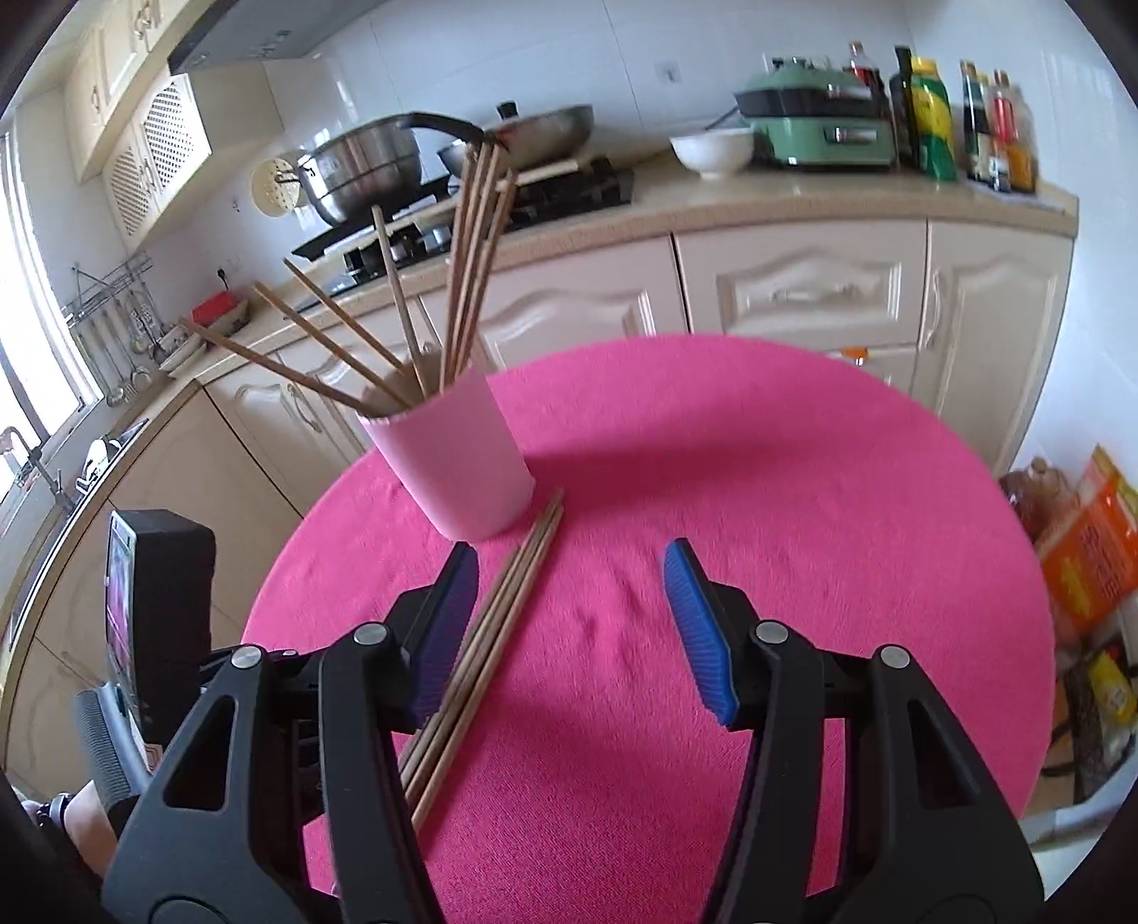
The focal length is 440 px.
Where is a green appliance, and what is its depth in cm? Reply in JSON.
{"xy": [811, 116], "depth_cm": 45.9}
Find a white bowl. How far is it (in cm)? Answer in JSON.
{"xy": [720, 152], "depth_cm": 56.5}
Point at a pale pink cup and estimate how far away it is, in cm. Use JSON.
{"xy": [452, 450], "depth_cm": 23.9}
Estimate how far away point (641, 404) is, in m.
0.343
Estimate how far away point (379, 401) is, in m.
0.252
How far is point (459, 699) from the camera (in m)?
0.191
